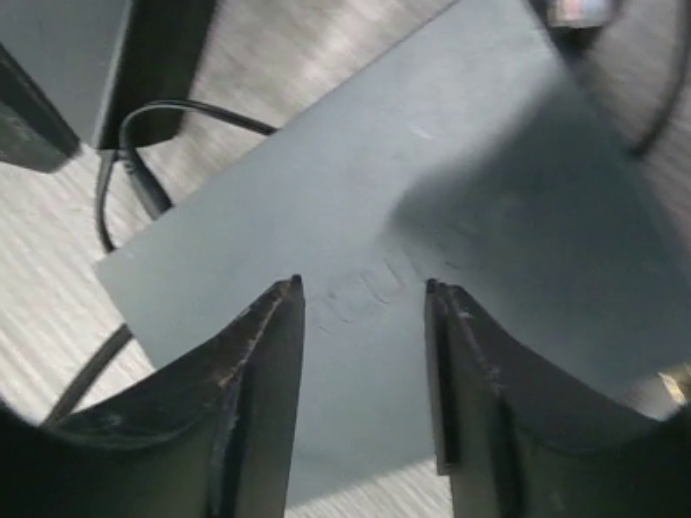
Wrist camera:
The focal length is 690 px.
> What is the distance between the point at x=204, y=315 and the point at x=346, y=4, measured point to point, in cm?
Straight line: 10.2 cm.
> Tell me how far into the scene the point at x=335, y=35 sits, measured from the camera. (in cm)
Close to 20.3 cm.
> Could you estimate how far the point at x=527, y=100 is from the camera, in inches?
About 5.9 in from the camera.
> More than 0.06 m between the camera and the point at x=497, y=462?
yep
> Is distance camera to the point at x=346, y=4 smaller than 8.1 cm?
nope
